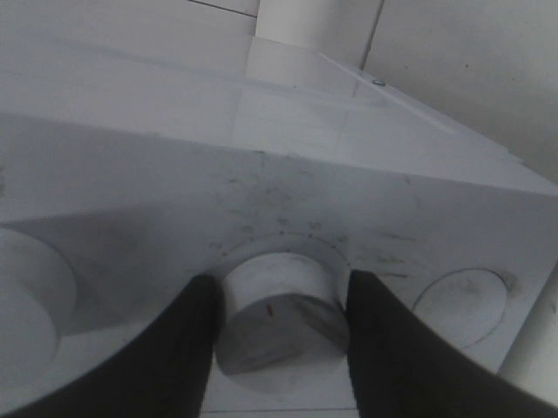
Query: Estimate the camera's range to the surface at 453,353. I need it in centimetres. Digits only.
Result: 7.8
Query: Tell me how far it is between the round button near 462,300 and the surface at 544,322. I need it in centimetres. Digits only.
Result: 4.5
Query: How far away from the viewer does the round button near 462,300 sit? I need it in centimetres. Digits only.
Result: 14.9
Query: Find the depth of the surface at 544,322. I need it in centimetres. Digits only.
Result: 16.7
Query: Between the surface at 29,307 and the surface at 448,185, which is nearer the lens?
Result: surface at 29,307
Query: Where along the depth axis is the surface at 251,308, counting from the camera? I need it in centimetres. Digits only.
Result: 10.3
